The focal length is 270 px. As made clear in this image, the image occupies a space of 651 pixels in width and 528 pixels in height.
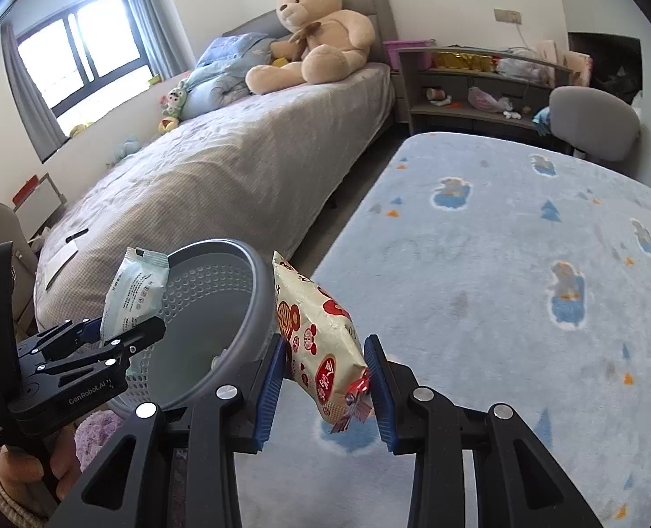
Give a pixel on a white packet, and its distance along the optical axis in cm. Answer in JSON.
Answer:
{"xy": [136, 287], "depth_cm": 16.7}

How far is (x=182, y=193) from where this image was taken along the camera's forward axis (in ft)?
1.765

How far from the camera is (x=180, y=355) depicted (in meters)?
0.403

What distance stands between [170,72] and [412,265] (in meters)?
2.573

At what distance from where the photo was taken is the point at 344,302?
26.2 cm

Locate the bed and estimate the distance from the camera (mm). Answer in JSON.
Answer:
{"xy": [236, 176], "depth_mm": 643}

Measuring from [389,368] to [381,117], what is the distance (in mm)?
1427

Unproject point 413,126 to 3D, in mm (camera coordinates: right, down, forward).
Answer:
(420, -663, 1148)

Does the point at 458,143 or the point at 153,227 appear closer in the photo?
the point at 458,143

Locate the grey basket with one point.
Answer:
(245, 314)

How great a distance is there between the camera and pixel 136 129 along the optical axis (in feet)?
4.661

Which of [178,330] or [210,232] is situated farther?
[210,232]

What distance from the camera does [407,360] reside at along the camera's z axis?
0.204 m

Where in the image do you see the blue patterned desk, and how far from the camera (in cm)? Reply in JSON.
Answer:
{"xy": [480, 252], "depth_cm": 26.1}

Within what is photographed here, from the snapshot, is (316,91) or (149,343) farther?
(316,91)

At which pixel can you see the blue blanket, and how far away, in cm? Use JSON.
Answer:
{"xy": [525, 265], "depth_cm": 23.2}

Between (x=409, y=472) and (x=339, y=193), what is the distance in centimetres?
117.5

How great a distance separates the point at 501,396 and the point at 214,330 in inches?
17.03

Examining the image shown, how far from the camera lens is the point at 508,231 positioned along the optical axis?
10.62 inches

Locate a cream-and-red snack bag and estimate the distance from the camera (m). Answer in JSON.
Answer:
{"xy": [320, 336], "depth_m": 0.095}

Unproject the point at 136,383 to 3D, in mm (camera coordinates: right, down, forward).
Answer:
(-263, 163, 287)

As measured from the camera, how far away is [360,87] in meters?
1.032

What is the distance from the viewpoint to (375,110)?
3.888 feet
